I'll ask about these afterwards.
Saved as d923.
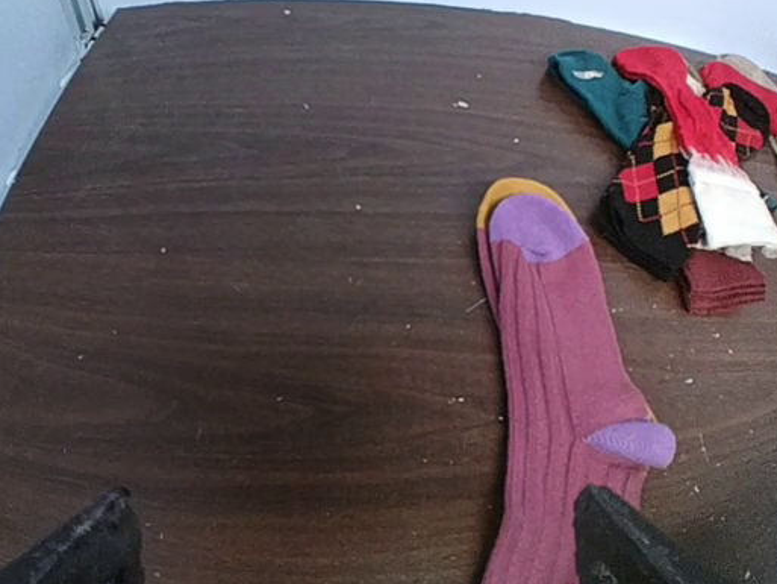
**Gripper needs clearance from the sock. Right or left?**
left

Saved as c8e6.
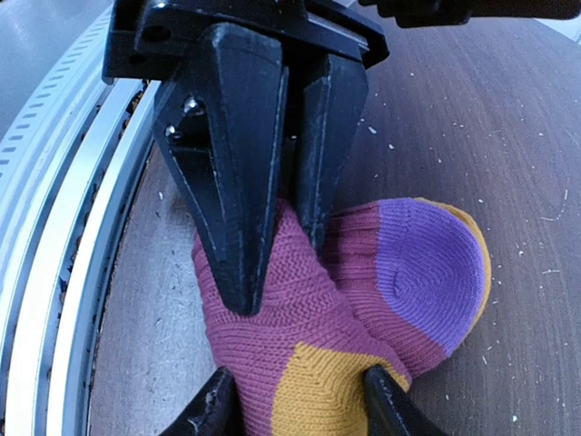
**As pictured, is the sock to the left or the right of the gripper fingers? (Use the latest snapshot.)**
right

